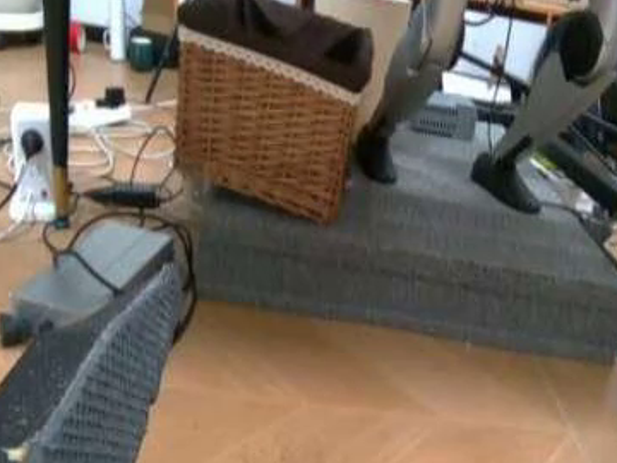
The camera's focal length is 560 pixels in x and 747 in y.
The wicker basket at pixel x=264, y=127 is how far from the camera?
Its depth is about 928 mm.
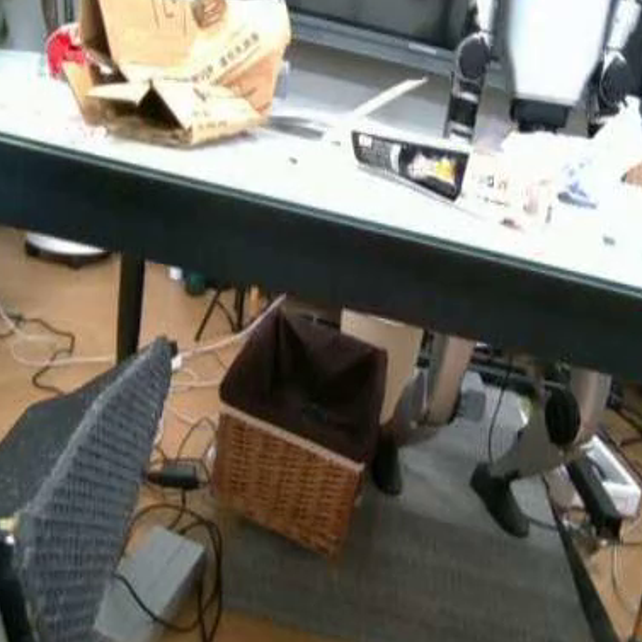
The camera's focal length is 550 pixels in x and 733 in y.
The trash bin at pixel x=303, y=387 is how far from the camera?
Its depth is about 1458 mm.
